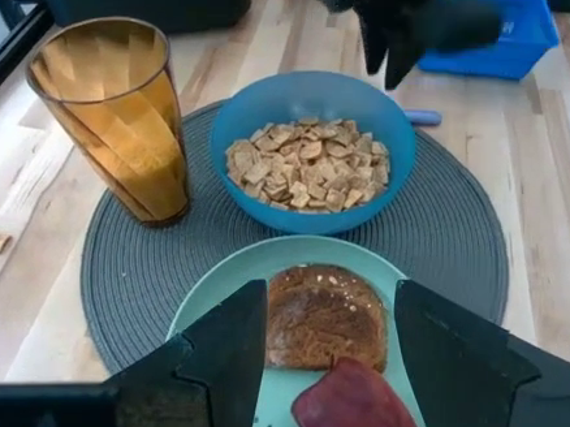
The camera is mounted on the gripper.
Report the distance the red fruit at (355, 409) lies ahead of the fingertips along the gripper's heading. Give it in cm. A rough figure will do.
It's 9cm.
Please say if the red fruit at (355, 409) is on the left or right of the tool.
Looks like right.
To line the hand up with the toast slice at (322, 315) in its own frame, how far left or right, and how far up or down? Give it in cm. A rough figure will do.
You'd move 1cm right and 12cm down.
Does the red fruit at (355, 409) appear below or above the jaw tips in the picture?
The red fruit at (355, 409) appears below the jaw tips in the picture.
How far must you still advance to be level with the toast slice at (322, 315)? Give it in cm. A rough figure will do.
Approximately 18cm.
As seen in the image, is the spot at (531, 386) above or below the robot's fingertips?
In the image, the spot at (531, 386) is below the robot's fingertips.
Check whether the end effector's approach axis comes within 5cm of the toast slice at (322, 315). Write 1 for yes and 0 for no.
0
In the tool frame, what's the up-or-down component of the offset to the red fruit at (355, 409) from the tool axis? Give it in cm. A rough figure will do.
13cm down.
